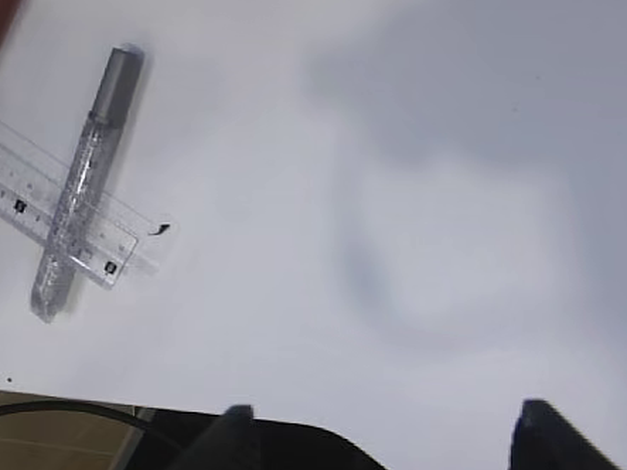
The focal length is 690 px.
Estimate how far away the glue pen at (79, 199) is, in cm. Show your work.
Physical span: about 13.1 cm
Edge pixels: (40, 318), (129, 48)
Span in pixels = sqrt((129 - 40)^2 + (318 - 48)^2) = 284 px
Distance = focal length * physical span / span in pixels = 690 * 13.1 / 284 = 31.8 cm
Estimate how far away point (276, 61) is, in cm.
29.9
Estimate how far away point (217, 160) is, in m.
0.311
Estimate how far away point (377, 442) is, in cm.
32.2
